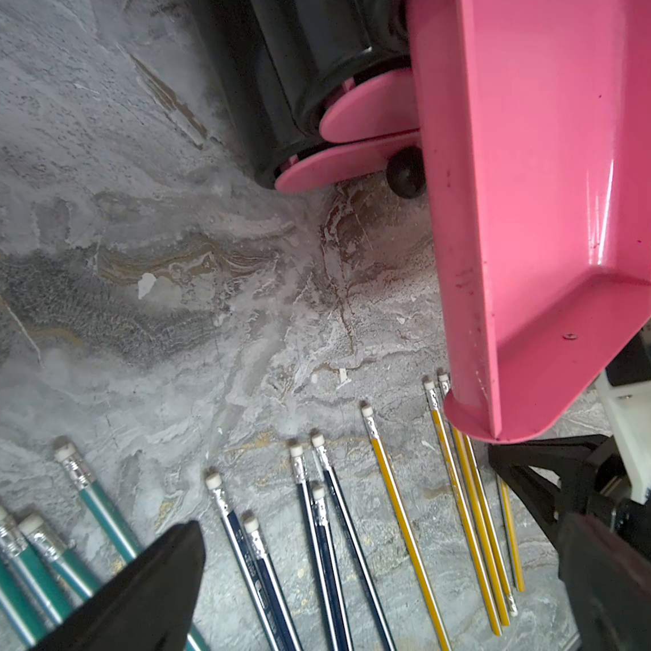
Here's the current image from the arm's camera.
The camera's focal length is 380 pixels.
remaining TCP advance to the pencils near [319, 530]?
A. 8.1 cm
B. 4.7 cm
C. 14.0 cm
A
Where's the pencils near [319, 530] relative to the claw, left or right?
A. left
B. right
A
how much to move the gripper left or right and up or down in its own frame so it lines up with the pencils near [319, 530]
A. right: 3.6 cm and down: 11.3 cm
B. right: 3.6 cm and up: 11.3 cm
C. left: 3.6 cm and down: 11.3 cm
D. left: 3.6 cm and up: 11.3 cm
C
